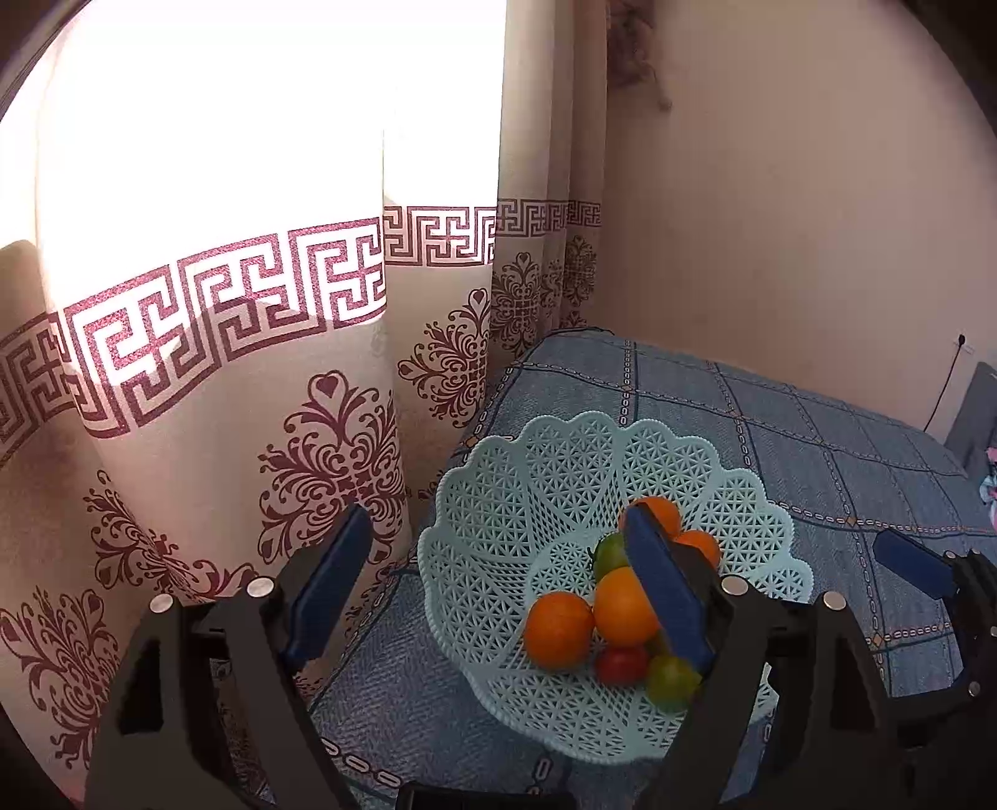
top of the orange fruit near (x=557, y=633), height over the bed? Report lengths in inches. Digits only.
1.4
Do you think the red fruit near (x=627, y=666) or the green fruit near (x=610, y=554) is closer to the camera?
red fruit
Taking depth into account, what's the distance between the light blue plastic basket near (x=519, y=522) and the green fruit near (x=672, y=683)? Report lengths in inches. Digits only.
5.3
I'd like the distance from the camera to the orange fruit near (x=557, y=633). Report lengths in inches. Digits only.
5.8
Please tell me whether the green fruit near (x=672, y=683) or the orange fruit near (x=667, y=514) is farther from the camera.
orange fruit
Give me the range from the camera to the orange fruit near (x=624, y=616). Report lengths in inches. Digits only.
5.8
